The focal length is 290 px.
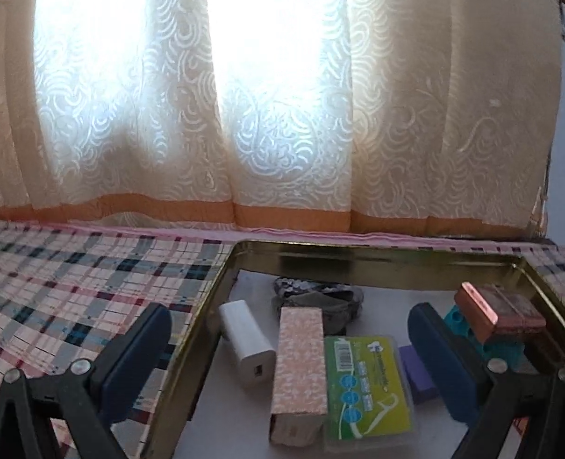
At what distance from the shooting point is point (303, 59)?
0.25 m

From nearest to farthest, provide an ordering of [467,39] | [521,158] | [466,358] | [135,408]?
[466,358] → [135,408] → [467,39] → [521,158]

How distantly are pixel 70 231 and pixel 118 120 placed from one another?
0.576 feet

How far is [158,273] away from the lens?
274 millimetres

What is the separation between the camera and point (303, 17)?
0.732ft

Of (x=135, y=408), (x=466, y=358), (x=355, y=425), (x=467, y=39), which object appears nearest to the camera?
(x=466, y=358)

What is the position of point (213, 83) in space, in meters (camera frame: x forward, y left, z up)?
(0.272, 0.074, 0.156)

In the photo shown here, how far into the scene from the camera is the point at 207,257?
0.30 meters

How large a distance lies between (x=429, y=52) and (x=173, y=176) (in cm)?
33.0

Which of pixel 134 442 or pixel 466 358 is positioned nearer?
pixel 466 358

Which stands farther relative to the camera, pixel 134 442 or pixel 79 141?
pixel 79 141

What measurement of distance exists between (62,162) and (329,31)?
14.86 inches

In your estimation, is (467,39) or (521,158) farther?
(521,158)

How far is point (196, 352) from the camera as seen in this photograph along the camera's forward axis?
0.503 ft

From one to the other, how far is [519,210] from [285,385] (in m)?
0.43

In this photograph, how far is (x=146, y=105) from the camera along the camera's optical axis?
28.5 centimetres

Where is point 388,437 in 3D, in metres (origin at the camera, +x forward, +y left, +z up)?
(0.107, -0.052, -0.104)

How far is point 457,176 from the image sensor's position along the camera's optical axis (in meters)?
0.31

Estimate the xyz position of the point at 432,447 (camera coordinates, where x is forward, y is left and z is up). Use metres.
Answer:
(0.116, -0.089, -0.131)

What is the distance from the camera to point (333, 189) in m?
0.33

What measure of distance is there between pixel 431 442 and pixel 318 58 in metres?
0.33

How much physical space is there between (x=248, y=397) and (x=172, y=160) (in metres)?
0.27

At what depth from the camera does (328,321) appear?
0.604ft
